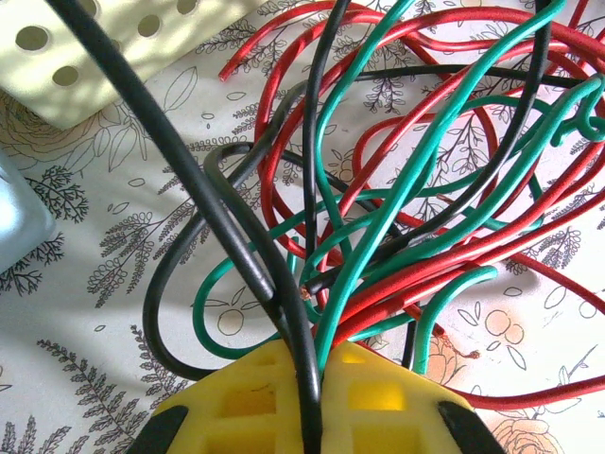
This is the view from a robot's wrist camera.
Check which of point (x=233, y=118) and point (x=101, y=427) is farther from the camera. Format: JSON
Answer: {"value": "point (x=233, y=118)"}
I want to know how far point (x=347, y=279) is from the camera. Measure in cm. Format: JSON
Answer: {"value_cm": 7.2}
Am I right that point (x=186, y=381) is closer to the camera than point (x=275, y=107), or not? Format: JSON
Answer: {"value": true}
